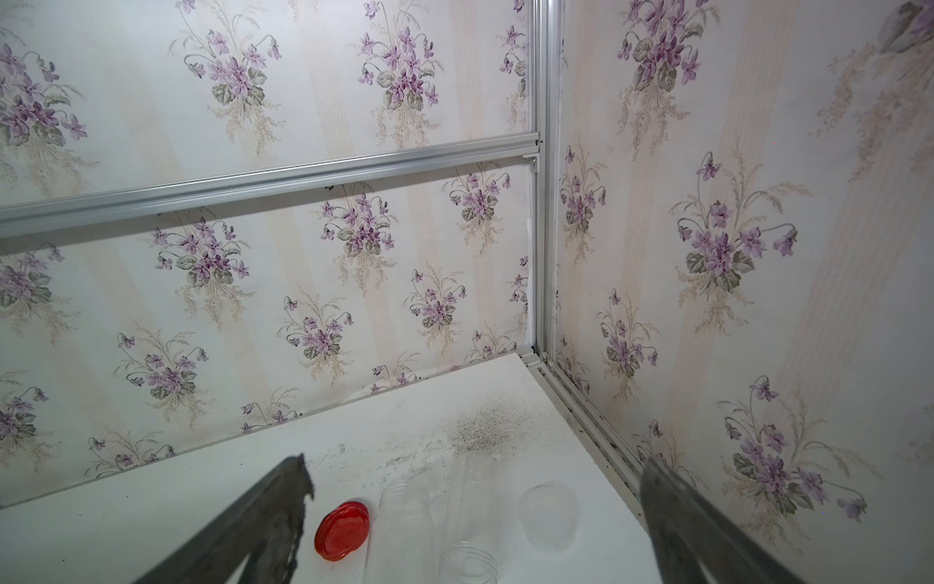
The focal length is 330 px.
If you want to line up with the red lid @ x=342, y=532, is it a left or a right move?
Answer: Left, judging by the image.
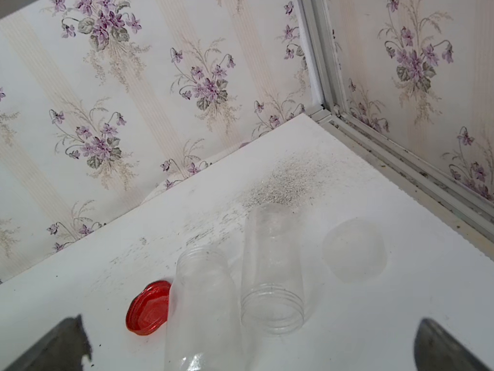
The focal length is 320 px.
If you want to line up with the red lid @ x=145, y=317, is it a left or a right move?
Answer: Left, judging by the image.
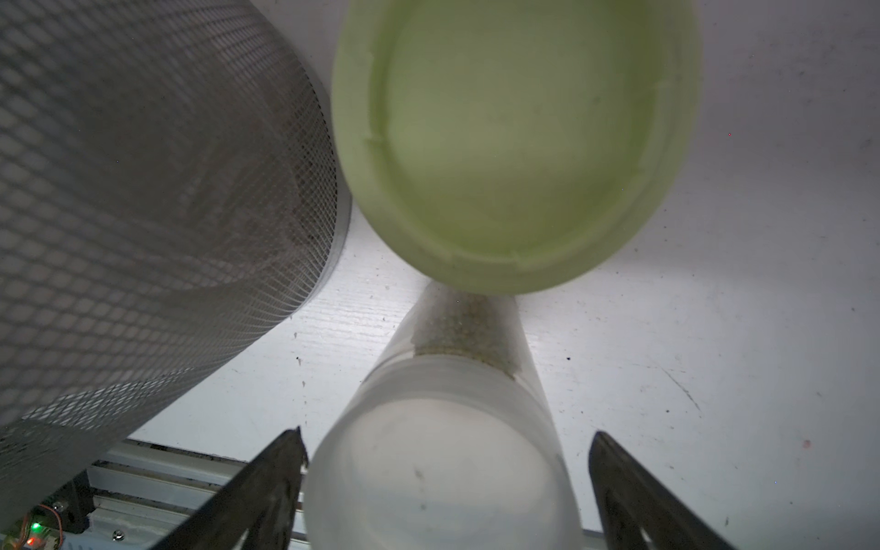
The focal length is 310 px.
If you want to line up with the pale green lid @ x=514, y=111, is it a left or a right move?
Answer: Right, judging by the image.
